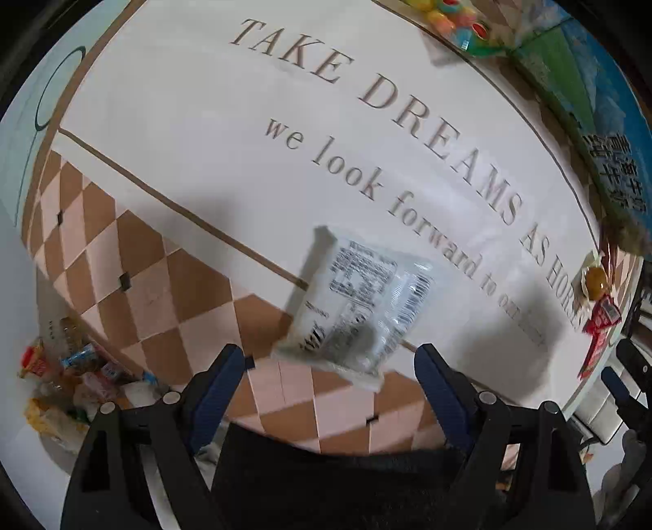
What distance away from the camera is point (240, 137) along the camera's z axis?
6.44 inches

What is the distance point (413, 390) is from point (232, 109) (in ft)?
1.027

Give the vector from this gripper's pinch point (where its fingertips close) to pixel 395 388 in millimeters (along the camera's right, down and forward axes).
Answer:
(69, 75, 99)

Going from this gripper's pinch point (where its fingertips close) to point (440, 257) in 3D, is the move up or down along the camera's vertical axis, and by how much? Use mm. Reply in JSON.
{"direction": "up", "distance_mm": 53}

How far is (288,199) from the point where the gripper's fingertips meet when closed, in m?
0.108

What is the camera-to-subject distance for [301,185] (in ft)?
0.570

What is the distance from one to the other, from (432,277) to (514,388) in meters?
0.232

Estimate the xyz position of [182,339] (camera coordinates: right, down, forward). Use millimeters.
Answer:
(-137, 57, 203)

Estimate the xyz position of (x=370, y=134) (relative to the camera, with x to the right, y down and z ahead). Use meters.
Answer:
(0.030, -0.102, 0.153)

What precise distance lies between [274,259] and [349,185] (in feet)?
0.260

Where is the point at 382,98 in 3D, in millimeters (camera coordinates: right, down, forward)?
(40, -131, 144)

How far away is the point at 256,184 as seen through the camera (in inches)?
6.85

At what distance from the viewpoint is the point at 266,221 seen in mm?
181

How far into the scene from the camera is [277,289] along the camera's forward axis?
19.6 cm

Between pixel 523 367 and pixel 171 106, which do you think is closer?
pixel 171 106

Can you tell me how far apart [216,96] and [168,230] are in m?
0.122

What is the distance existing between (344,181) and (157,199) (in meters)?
0.159

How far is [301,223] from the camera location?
0.180 m

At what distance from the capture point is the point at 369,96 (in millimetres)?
145

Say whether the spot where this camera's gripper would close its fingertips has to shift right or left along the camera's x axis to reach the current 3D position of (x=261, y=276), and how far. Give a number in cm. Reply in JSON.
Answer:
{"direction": "left", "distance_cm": 5.2}

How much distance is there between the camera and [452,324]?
20.1 cm

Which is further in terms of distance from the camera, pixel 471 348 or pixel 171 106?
pixel 471 348

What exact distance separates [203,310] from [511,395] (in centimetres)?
38.7

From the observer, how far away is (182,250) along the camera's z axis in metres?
0.184
